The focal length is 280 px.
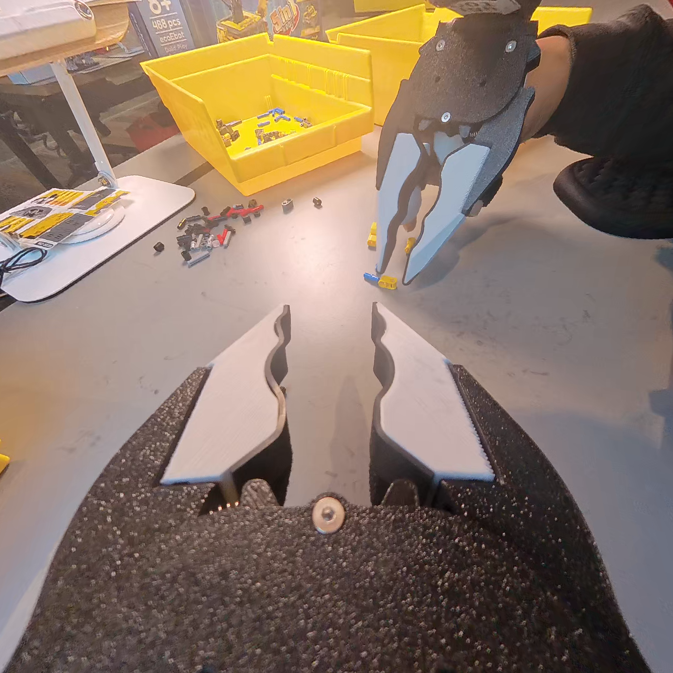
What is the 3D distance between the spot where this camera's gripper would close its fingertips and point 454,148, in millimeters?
159

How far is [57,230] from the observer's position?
1.079 ft

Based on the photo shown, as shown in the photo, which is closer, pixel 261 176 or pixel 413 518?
pixel 413 518

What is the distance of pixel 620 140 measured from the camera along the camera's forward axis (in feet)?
0.74

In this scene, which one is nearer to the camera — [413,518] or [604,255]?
[413,518]

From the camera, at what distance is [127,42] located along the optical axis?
1218 millimetres

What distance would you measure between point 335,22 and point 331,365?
1009mm

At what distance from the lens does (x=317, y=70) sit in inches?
16.07

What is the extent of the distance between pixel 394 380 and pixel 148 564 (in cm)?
7.0

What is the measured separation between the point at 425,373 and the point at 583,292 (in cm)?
21.8

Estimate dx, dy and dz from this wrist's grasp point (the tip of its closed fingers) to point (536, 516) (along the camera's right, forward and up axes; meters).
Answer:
(0.040, -0.097, -0.050)

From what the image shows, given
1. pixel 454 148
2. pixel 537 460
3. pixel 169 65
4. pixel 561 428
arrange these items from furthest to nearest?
pixel 169 65 > pixel 454 148 > pixel 561 428 > pixel 537 460

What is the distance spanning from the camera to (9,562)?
15.2 centimetres

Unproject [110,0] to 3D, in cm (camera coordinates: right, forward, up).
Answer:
(-22.2, 27.7, 33.0)

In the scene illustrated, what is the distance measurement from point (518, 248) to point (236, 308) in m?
0.26

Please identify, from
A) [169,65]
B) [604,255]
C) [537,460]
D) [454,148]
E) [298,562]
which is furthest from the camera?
[169,65]

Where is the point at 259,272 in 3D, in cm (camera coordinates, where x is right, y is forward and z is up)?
(-7.5, 27.6, 6.3)

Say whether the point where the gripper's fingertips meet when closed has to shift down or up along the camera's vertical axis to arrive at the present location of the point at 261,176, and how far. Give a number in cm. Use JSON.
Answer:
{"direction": "up", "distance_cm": 18.3}

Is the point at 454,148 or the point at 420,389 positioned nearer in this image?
the point at 420,389

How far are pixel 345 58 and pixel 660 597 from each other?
54.0 centimetres

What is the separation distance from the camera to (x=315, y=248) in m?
0.29

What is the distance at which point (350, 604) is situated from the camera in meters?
0.04

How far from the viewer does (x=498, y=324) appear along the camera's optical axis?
0.21 m

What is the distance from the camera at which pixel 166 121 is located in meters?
1.81

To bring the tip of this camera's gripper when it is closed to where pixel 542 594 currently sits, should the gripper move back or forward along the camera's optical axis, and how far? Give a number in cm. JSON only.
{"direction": "back", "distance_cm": 11.0}

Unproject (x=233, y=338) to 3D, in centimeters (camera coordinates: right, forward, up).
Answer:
(-8.4, 23.0, -0.2)
